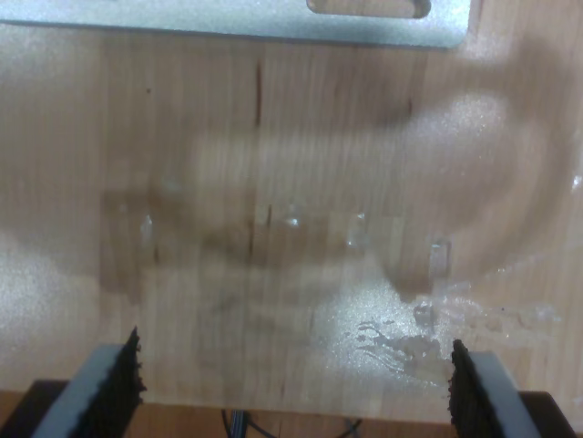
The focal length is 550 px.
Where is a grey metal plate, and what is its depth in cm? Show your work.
Location: (229, 22)
Edges: (15, 24), (467, 24)
Span in the image = 467 − 15 = 452 px
Actual span ≈ 11.9 cm
Depth = focal length × actual span ÷ span in the image = 550 × 11.9 ÷ 452 = 14.5 cm
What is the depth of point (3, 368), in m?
0.175
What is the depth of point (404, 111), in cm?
15.7
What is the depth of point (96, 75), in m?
0.153
